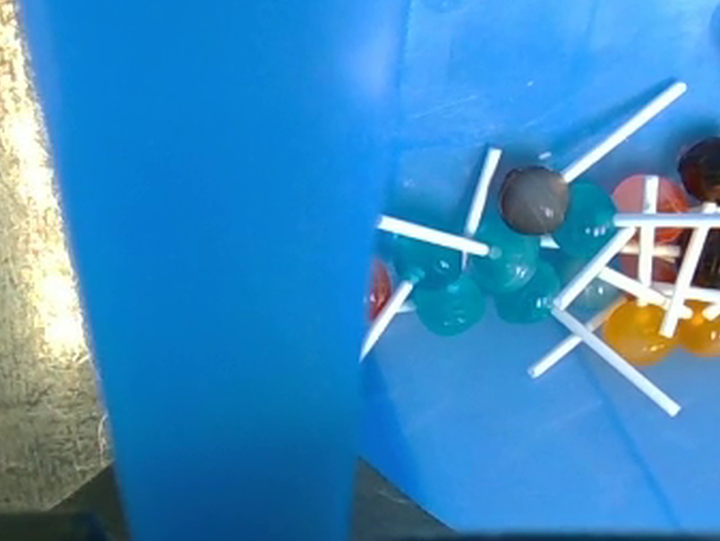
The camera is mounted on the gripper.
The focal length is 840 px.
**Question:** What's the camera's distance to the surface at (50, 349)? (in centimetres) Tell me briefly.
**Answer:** In camera coordinates, the surface at (50, 349) has a depth of 26.1cm.

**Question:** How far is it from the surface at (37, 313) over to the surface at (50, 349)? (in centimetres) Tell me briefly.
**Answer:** The 3D distance between the surface at (37, 313) and the surface at (50, 349) comes to 1.4cm.

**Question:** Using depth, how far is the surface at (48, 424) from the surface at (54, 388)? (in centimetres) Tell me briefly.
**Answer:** The direct distance between the surface at (48, 424) and the surface at (54, 388) works out to 1.5cm.

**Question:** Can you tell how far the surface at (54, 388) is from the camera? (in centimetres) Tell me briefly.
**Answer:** The range from the camera to the surface at (54, 388) is 26.7cm.

